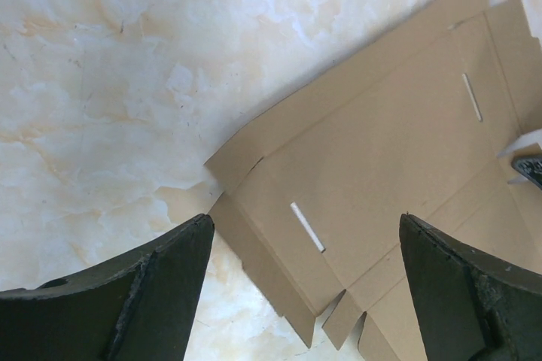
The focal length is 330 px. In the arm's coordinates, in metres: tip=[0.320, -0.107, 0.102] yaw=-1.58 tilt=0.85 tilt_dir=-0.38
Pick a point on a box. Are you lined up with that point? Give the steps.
Box: pixel (373, 148)
Where the gripper would land if lowered straight down: (256, 196)
Gap right in the image ≈ 0.097 m
Gap up in the image ≈ 0.034 m
Image right, in the arm's axes = (cos(yaw), sin(yaw)) = (cos(-1.58), sin(-1.58)) = (-0.009, -1.000)
Image up, in the arm's axes = (-sin(yaw), cos(yaw)) = (1.000, -0.009)
Move = gap right × image right + gap up × image up = 0.097 × (-0.009, -1.000) + 0.034 × (1.000, -0.009) = (0.033, -0.097) m
Goal = tip + move = (0.320, -0.107) + (0.033, -0.097) = (0.353, -0.204) m
Length of the move = √(0.033² + (-0.097)²) = 0.102 m
Lined up (within 0.02 m)? 0.102 ≥ 0.02, so no
